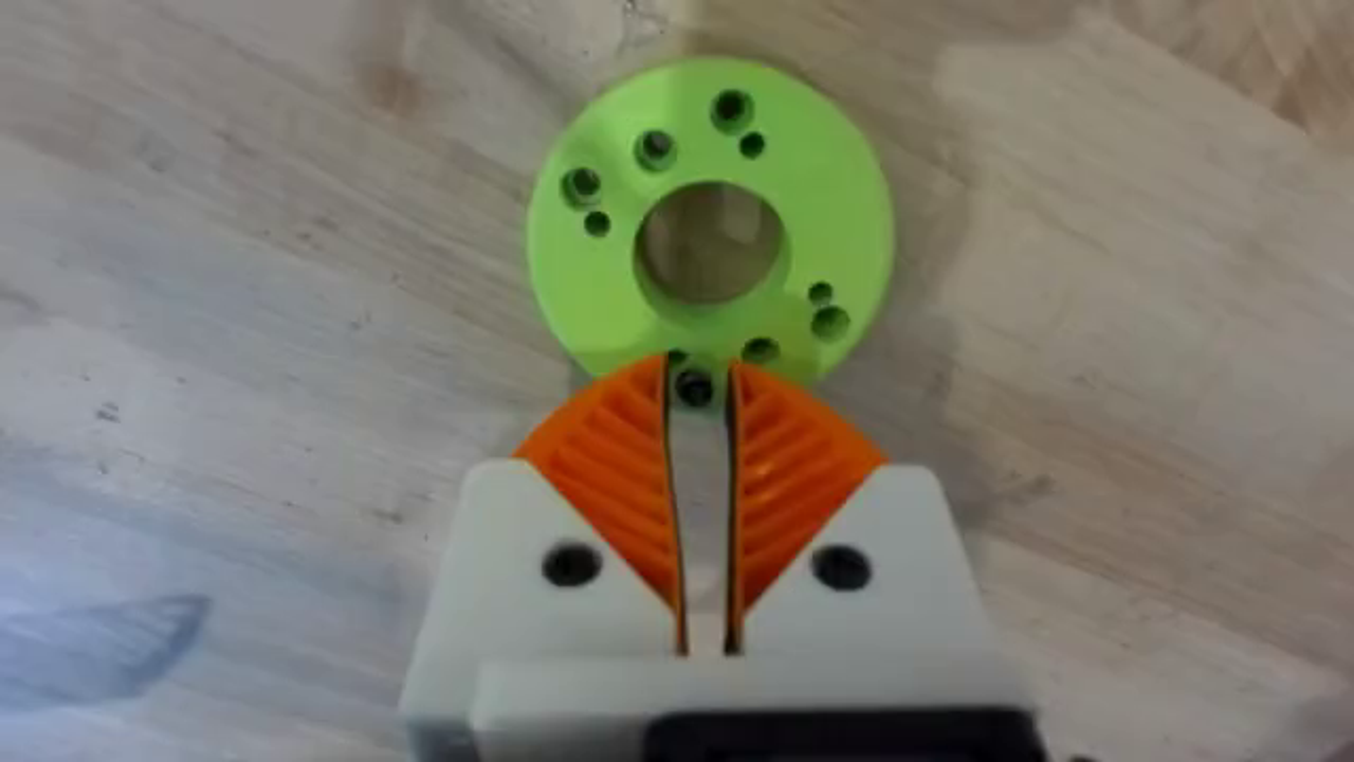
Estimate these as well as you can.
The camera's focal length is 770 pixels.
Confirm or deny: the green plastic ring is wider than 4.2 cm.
yes
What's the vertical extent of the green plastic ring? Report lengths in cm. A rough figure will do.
2
